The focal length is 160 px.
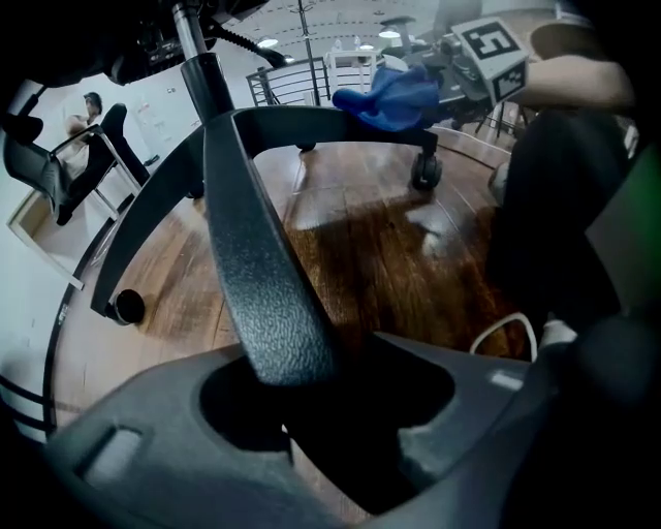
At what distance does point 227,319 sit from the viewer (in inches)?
6.48

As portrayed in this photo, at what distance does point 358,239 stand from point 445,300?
0.132 metres

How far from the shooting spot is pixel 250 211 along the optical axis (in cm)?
9.9

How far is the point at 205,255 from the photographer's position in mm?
234

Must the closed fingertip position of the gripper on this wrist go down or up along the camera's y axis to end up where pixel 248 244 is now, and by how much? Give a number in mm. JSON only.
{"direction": "up", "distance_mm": 64}

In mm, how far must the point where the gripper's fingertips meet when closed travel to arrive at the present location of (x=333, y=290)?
66

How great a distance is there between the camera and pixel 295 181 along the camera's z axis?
337mm

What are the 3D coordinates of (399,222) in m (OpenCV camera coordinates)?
(0.106, -0.059, 0.222)

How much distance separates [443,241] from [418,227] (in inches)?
1.62

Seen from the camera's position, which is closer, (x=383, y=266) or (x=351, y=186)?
(x=383, y=266)

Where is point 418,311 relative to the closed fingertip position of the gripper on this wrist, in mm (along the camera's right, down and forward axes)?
(85, -1, 36)

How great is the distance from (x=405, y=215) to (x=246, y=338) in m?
0.256

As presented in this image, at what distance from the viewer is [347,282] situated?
17.6 cm

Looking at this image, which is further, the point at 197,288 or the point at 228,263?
the point at 197,288

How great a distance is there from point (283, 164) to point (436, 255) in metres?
0.456

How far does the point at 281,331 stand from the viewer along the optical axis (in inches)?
3.03

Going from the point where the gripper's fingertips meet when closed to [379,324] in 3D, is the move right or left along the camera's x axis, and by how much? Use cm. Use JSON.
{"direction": "right", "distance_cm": 4.2}

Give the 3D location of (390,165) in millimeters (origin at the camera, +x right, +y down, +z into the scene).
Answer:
(154, -239, 339)

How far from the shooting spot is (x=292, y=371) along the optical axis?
7.1 cm

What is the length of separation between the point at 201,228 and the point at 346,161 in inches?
15.35

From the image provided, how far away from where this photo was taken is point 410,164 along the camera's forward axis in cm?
33.6

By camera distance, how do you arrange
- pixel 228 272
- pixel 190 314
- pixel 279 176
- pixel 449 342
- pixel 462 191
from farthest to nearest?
pixel 279 176 → pixel 462 191 → pixel 190 314 → pixel 449 342 → pixel 228 272

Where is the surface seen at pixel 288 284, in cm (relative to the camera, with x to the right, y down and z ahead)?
(-2.2, 1.2, 8.1)

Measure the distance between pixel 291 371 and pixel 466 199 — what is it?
1.260 ft

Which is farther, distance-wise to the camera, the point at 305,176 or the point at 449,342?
the point at 305,176

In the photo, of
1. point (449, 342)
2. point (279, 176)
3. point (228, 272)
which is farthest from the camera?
point (279, 176)

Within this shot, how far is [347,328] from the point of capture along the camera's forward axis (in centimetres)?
14.7
